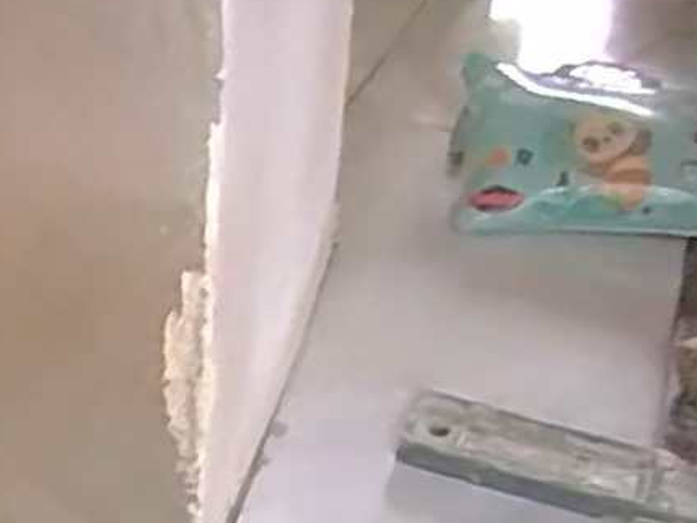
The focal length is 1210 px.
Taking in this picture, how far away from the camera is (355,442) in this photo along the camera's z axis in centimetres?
47.6

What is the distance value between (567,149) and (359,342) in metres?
0.16

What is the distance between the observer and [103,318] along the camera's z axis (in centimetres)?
34.1

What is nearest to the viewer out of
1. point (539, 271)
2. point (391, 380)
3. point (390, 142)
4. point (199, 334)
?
point (199, 334)

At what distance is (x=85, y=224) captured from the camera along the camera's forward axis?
0.32 meters

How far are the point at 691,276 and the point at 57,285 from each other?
1.189 feet

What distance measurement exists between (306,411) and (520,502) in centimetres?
9.2

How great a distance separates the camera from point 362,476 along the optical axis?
1.522 feet

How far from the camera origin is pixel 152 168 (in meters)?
0.30

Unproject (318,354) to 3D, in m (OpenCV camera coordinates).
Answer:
(-0.013, 0.039, 0.514)

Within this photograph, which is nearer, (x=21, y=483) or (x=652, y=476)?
(x=21, y=483)

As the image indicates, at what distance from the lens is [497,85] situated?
25.08 inches

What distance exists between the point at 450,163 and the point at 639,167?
107mm

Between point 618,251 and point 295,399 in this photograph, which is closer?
point 295,399

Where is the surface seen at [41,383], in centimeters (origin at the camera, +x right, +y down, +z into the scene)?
(-9.2, 3.7, 36.1)

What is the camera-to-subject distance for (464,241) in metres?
0.59

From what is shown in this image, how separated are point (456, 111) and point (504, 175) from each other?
0.323ft

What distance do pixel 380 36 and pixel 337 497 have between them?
17.12 inches

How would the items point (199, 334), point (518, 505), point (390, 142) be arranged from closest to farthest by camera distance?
point (199, 334) → point (518, 505) → point (390, 142)

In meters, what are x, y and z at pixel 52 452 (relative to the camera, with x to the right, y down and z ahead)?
(-0.092, 0.059, 0.376)

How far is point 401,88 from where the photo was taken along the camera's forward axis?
73.0 cm

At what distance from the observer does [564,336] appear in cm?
54.5

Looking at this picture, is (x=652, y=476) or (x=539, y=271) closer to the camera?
(x=652, y=476)
